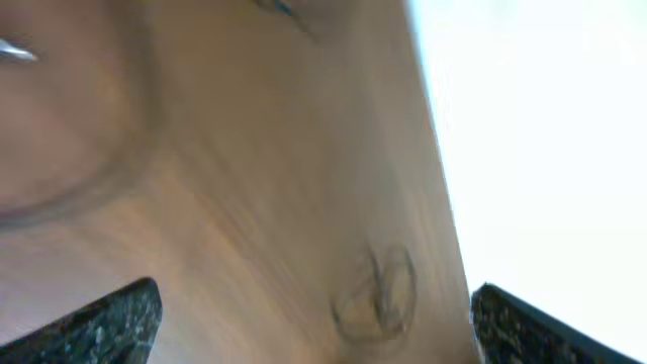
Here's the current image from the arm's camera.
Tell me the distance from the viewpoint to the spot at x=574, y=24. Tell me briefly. About 392 millimetres.
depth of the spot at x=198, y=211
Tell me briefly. Depth: 324 millimetres.
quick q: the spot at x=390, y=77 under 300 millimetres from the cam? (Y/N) N
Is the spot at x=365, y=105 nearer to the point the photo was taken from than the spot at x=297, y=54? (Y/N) N
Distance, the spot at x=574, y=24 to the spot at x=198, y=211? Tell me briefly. Roughly 485 millimetres.
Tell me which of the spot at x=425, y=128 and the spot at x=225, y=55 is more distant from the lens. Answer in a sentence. It would be the spot at x=425, y=128.
